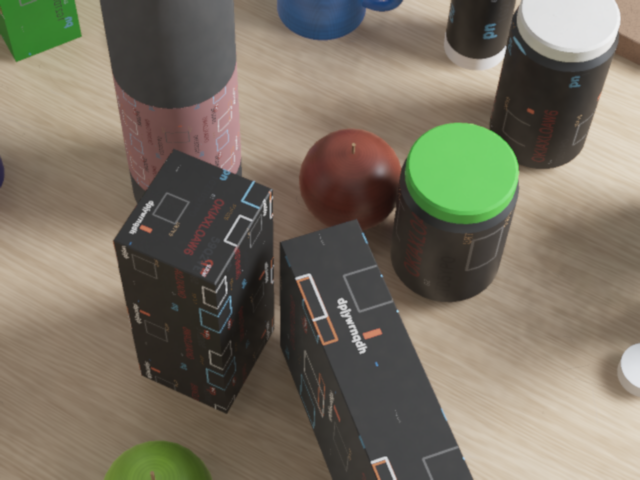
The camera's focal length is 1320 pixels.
Which is the more distant of the point at column 430, row 188 and the point at column 481, row 29?
Answer: the point at column 481, row 29
Which object lies further away from the lens, the box at column 199, row 278 or the jar at column 553, row 78?
Answer: the jar
depth from camera for the point at column 253, row 296
No need to be exact.
Answer: 35 inches
In this picture, how far from the camera is the point at column 29, row 368? No need to be exact.
Answer: 38 inches
Please identify which of the point at column 524, row 217 and the point at column 493, row 210 is nearest the camera.
Answer: the point at column 493, row 210
Quick one: depth of the point at column 163, row 351? No need to be exact.
Answer: 36 inches
